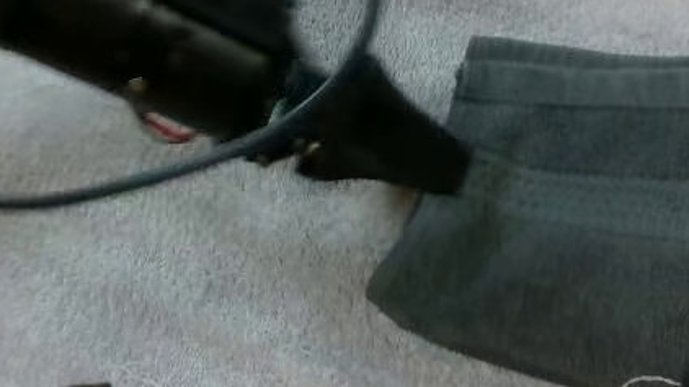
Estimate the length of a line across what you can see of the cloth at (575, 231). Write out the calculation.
True size: about 15.5 cm
Edges: (530, 372), (633, 57)
Size in pixels = sqrt((633 - 530)^2 + (372 - 57)^2) = 331 px
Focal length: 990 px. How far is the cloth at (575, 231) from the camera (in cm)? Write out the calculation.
Distance from the camera = focal length * true size / size in pixels = 990 * 15.5 / 331 = 46.4 cm
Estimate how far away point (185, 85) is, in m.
0.355
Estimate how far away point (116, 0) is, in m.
0.339
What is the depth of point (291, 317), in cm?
47.8
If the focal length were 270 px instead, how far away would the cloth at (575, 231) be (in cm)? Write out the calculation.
Distance from the camera = focal length * true size / size in pixels = 270 * 15.5 / 331 = 12.6 cm
